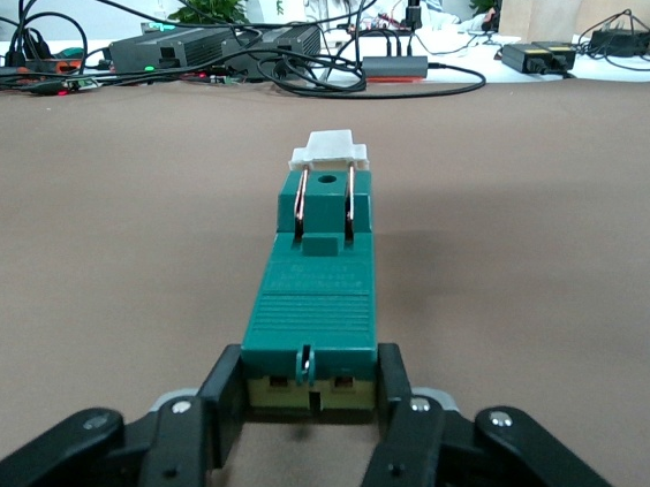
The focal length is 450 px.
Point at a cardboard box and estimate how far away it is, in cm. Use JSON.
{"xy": [536, 17], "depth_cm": 89.0}
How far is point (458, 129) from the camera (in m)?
0.423
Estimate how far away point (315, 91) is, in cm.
55.3
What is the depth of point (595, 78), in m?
0.611
